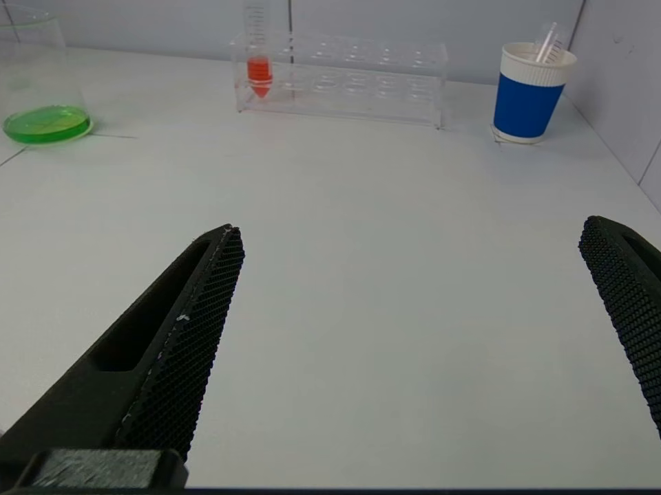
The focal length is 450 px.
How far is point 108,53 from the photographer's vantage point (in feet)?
2.240

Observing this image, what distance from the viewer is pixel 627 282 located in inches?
3.67

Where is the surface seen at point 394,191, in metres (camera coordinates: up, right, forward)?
(0.050, 0.058, 0.400)

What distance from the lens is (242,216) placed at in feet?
1.199

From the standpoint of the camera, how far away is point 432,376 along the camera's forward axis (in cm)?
24.6

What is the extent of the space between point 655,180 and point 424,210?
23.0 cm

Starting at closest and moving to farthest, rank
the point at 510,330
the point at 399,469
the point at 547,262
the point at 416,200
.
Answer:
the point at 399,469, the point at 510,330, the point at 547,262, the point at 416,200

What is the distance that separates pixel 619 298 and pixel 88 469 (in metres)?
0.106

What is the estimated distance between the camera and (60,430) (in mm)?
71

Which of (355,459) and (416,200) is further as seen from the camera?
(416,200)

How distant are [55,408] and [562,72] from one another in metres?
0.491

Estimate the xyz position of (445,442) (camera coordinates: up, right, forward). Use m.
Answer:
(-0.097, 0.057, 0.216)

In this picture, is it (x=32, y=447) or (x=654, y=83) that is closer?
(x=32, y=447)

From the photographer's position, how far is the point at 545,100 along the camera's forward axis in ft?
1.465

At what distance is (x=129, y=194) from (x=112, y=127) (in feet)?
0.457

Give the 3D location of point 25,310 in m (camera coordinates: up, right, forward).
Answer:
(-0.038, -0.181, 0.287)

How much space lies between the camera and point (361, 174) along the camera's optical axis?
42.3 cm

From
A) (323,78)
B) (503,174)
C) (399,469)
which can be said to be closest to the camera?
(399,469)

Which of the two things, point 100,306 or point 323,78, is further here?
point 323,78

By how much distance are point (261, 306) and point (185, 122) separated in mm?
296

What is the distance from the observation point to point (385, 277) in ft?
1.024

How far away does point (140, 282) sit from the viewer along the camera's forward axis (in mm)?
307

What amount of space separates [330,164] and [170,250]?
0.174 meters
